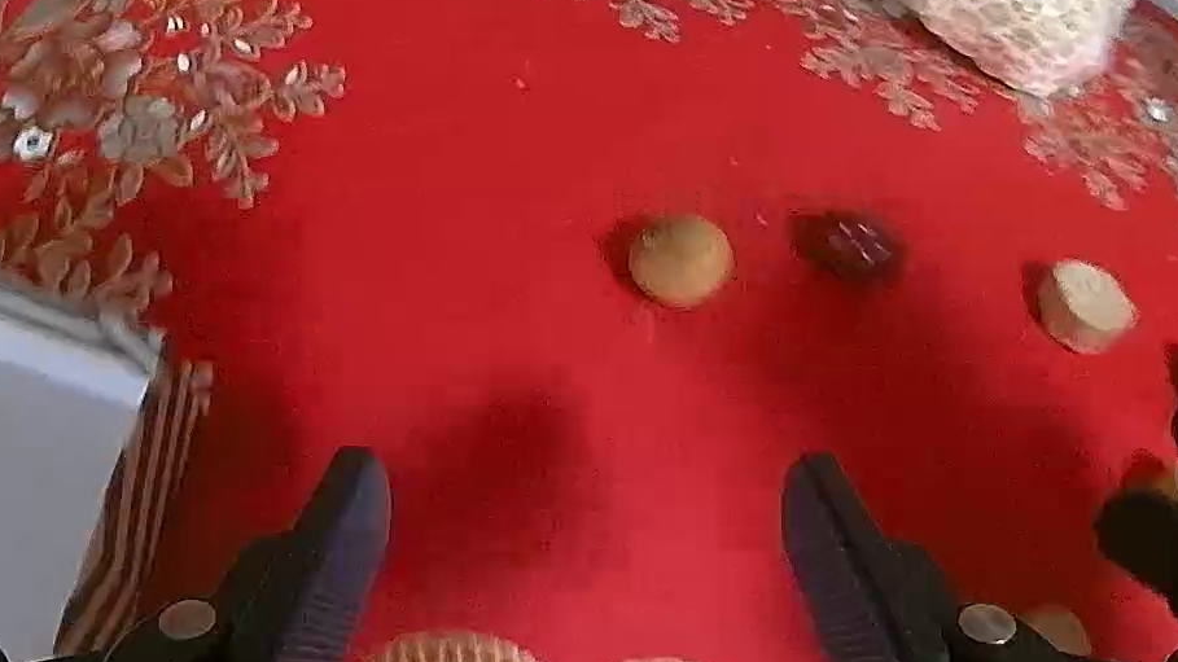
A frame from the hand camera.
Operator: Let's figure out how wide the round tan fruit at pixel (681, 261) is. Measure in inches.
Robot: I'd estimate 1in.
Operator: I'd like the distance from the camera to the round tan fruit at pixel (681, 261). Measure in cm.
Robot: Its depth is about 20cm.
